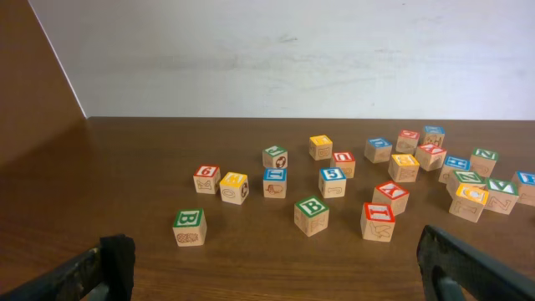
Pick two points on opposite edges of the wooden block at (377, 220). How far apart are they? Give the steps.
Actual span ≈ 4.1 cm
Edges: (376, 240), (379, 204)
Apparent span = sqrt((379 - 376)^2 + (240 - 204)^2) = 36 px
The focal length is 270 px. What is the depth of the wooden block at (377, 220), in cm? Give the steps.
Distance = focal length * actual span / apparent span = 270 * 4.1 / 36 = 30.8 cm
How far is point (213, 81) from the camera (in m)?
0.607
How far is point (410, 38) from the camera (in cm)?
51.4
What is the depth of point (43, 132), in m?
0.586
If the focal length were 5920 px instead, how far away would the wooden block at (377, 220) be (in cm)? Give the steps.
Distance = focal length * actual span / apparent span = 5920 * 4.1 / 36 = 674.2 cm
